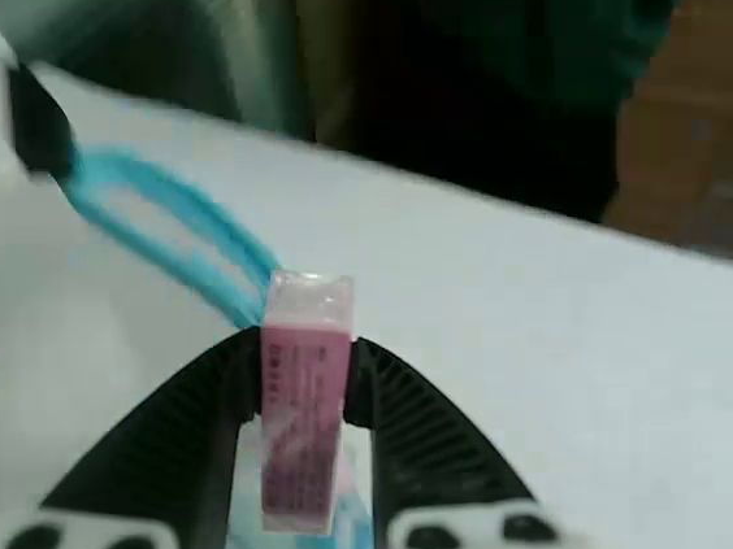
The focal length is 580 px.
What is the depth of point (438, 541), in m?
0.08
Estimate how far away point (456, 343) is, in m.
0.38
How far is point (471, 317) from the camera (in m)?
0.39
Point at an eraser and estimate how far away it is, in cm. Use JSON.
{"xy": [296, 453], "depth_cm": 13.6}
